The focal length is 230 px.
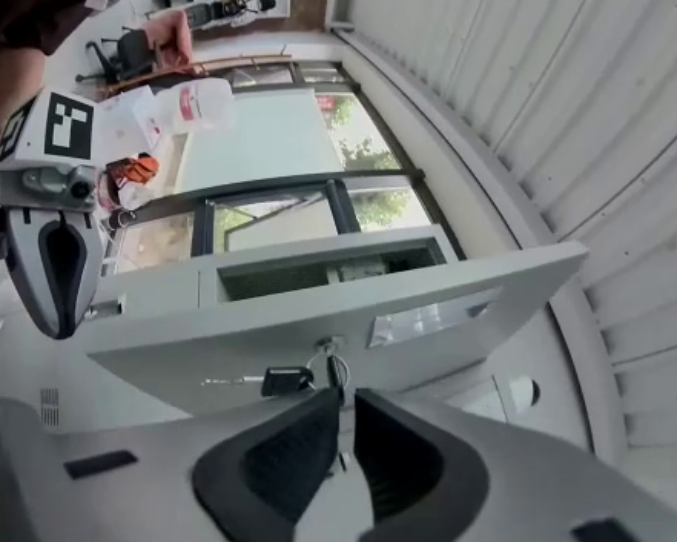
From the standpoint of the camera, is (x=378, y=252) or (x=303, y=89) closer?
(x=378, y=252)

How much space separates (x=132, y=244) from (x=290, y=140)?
1513mm

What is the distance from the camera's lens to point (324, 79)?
8.942 ft

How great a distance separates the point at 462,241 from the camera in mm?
1409

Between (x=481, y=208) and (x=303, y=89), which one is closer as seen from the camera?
(x=481, y=208)

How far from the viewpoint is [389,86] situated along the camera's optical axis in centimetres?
192.8

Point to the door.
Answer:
[353,306]

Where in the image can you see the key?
(332, 361)

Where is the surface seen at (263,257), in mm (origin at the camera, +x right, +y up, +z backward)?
(-128, 24, -386)

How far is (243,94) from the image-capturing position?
7.543ft

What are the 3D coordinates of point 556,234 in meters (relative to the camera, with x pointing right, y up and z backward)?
(1.219, 0.220, -1.002)

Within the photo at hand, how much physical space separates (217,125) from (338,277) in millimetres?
1276

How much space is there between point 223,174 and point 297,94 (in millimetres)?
1582

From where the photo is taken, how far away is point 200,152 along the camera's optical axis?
1.75m

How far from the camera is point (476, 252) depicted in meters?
1.30

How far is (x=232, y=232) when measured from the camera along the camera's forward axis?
1.53 metres

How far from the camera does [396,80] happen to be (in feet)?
6.24

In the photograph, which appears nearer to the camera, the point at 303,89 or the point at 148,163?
the point at 148,163

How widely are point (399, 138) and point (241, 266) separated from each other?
2.09 metres
